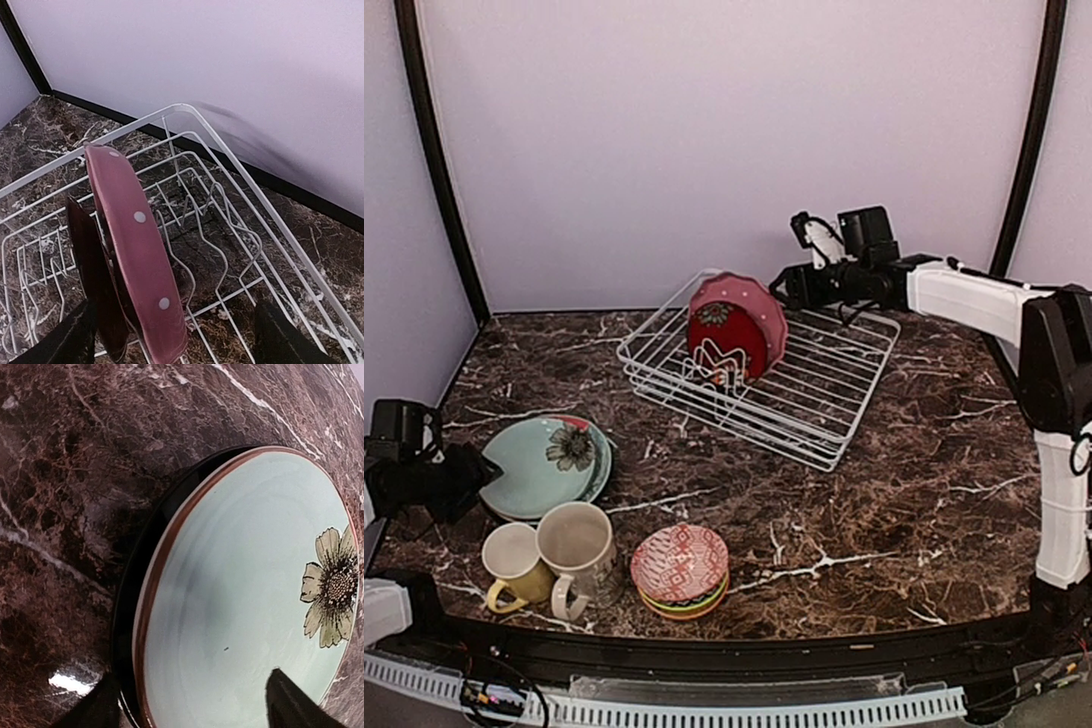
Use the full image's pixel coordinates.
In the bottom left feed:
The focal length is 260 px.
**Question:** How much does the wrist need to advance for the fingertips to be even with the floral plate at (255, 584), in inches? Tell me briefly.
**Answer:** Still 2.1in.

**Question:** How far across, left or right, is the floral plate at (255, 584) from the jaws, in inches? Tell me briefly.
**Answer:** 1.3in to the right.

